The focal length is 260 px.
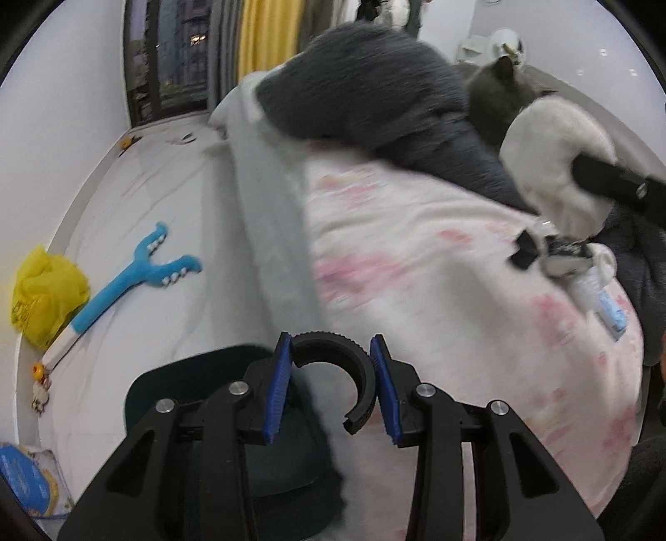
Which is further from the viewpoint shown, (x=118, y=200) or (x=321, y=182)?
(x=118, y=200)

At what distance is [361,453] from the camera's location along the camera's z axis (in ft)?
0.454

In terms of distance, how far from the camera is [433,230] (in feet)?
0.582

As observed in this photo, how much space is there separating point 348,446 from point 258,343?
1.457ft

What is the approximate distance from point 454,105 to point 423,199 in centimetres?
13.3

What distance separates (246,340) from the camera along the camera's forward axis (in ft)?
1.845

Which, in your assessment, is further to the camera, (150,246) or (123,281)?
(150,246)

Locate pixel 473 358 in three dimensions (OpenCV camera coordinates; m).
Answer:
(0.077, 0.045, 0.119)

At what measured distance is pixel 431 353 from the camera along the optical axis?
0.125 metres

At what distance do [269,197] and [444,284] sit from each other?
23.4cm

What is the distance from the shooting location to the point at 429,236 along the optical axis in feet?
0.568

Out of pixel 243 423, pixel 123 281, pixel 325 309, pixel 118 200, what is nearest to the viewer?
pixel 243 423

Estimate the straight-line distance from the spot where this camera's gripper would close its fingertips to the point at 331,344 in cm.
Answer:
2.2

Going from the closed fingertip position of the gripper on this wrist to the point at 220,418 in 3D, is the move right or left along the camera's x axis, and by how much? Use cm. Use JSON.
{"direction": "left", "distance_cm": 3.1}

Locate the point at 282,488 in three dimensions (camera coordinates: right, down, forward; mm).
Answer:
(-89, 389, 342)

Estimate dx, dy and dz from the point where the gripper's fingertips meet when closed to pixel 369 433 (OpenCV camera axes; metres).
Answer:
(0.024, 0.063, 0.006)

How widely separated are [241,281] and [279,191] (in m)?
0.452

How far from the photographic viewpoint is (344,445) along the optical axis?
0.165 m

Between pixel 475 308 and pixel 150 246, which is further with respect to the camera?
pixel 150 246

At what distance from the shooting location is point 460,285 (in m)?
0.148

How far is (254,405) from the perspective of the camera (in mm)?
71

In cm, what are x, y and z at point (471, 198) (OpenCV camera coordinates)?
(13.6, -7.5, 21.4)

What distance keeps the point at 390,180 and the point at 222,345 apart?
0.513m

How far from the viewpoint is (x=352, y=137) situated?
9.28 inches

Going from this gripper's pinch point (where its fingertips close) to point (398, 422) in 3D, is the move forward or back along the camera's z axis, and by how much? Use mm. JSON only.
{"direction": "back", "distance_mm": 64}

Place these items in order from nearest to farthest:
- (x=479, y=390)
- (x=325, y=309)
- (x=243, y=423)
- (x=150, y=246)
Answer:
(x=243, y=423) < (x=479, y=390) < (x=325, y=309) < (x=150, y=246)
